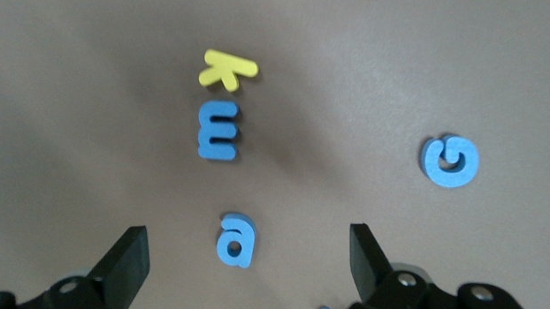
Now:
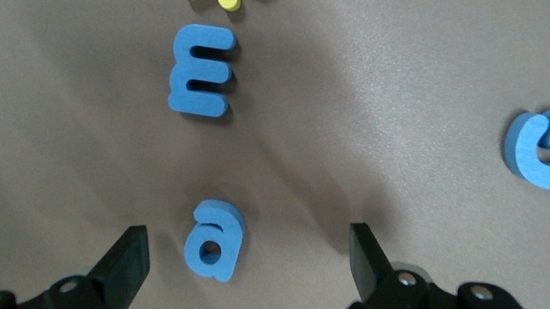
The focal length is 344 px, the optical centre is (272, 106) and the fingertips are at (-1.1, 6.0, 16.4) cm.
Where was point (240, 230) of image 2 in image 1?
[253, 233]
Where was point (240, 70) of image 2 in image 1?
[243, 127]
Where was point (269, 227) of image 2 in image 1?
[272, 229]
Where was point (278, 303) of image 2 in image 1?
[284, 280]
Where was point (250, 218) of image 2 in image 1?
[259, 224]
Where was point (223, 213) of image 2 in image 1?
[240, 221]
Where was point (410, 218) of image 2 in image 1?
[365, 214]
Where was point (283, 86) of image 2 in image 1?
[273, 135]
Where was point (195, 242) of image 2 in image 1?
[224, 242]
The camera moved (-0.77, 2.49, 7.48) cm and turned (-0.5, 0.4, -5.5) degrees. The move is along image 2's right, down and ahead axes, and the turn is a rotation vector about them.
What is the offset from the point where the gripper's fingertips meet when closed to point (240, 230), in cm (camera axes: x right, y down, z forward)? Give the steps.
In image 1: (253, 233)
Lens distortion: small
Without the rotation = (253, 233) rotated by (0.5, -0.4, 5.5) degrees = (239, 227)
Shift in y = 227 - 230 = -3 px, too small to triangulate
Depth by eye ~ 14.4 cm
Right of the camera = (x - centre x) * depth / focal length = (240 - 272) * 14.4 / 344 = -1.3 cm
Down from the camera = (y - centre y) * depth / focal length = (230 - 106) * 14.4 / 344 = 5.2 cm
From the fingertips = (right, down, depth) - fingertips = (-1.3, 5.2, 14.4) - (-1.1, 6.0, 16.4) = (-0.2, -0.8, -2.0) cm
Between the fingers? yes
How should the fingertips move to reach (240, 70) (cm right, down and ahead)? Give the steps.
In image 1: (243, 127)
Lens distortion: small
Without the rotation = (243, 127) rotated by (0.5, -0.4, 5.5) degrees = (239, 121)
Shift in y = 121 - 70 = 51 px
Pixels from centre = 121 - 106 = 15 px
Depth = (focal length * move down - pixels from centre * move ahead) / shift = (344 * 2.49 - 15 * 7.48) / 51 = (856.56 - 112.2) / 51 = 744.36 / 51 = 14.6 cm
Right of the camera = (x - centre x) * depth / focal length = (240 - 272) * 14.6 / 344 = -1.4 cm
Down from the camera = (y - centre y) * depth / focal length = (70 - 106) * 14.6 / 344 = -1.5 cm
From the fingertips = (right, down, depth) - fingertips = (-1.4, -1.5, 14.6) - (-1.1, 6.0, 16.4) = (-0.3, -7.5, -1.8) cm
Between the fingers? no
